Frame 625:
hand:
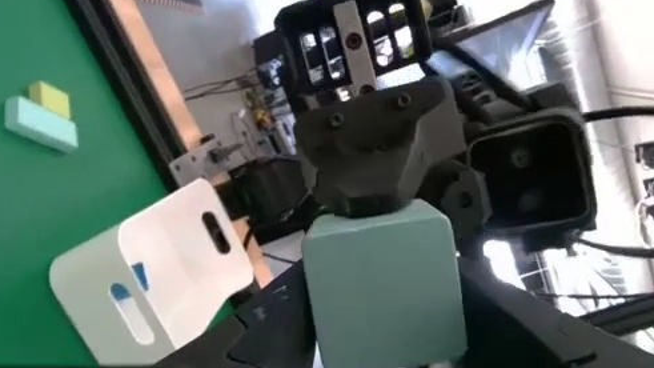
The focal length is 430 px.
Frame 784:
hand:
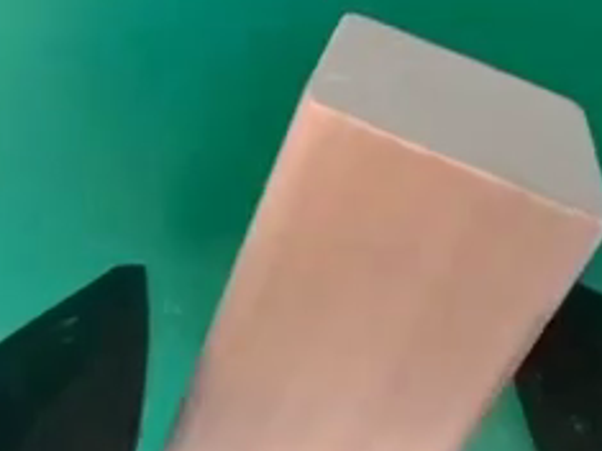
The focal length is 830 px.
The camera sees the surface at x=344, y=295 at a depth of eight centimetres.
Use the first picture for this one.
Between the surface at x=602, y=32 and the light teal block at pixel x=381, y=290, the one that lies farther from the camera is the surface at x=602, y=32.
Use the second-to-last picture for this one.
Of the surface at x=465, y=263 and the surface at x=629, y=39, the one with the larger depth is the surface at x=629, y=39.
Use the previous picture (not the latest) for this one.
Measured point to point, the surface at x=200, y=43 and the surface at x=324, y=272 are three hundred thirty centimetres apart.
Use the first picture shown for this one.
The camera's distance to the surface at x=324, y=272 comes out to nine centimetres.
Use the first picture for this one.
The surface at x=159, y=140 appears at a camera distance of fifty-eight centimetres.
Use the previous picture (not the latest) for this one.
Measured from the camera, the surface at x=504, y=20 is ninety-two centimetres away.
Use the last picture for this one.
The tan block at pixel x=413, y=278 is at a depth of eight centimetres.
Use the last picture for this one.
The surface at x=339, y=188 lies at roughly eight centimetres from the camera.
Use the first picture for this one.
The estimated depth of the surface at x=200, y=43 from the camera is three hundred eleven centimetres.
